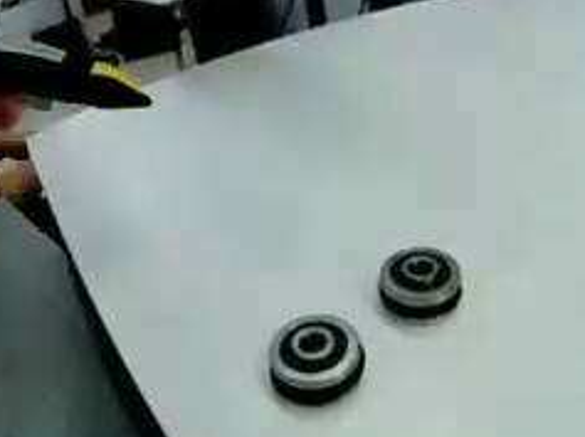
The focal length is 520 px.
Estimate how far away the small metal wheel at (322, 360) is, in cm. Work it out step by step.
True span: about 4.1 cm
Edge pixels: (270, 360), (364, 360)
Span in the image = 364 - 270 = 94 px
Distance = focal length * true span / span in the image = 520 * 4.1 / 94 = 22.7 cm
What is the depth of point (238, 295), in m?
0.285
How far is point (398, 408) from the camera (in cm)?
21.7
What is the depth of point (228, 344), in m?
0.257
